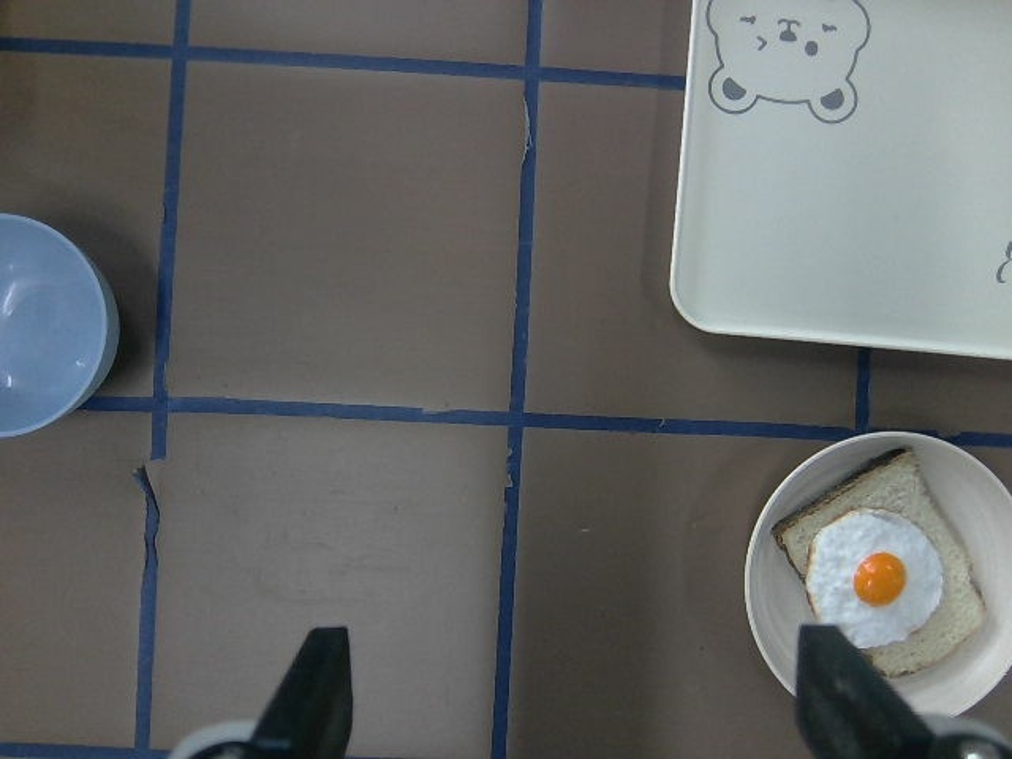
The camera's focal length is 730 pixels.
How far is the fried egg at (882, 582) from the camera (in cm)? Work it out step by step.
True size ≈ 9.4 cm
Opposite edges: (816, 538), (930, 615)
Size in the image = sqrt((930 - 816)^2 + (615 - 538)^2) = 138 px
Depth = focal length * true size / size in the image = 730 * 9.4 / 138 = 49.7 cm
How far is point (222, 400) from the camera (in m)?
0.494
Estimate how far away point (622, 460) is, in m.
0.502
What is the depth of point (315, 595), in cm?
49.4
